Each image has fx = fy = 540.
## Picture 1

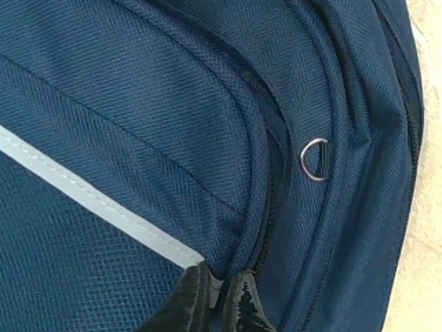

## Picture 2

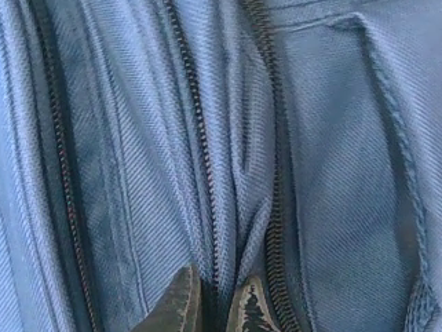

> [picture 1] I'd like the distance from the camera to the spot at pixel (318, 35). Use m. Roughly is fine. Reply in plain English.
0.17 m, roughly.
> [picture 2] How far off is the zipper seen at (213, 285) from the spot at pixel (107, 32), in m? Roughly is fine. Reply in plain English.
About 0.07 m apart.
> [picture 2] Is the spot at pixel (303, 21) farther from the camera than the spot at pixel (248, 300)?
yes
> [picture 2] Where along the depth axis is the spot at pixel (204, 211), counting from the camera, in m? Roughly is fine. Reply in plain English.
Roughly 0.13 m.
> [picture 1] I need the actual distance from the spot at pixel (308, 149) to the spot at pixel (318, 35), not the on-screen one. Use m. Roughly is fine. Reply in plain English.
About 0.04 m, straight-line.
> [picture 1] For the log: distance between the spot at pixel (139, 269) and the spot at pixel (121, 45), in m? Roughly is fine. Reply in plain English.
Close to 0.06 m.
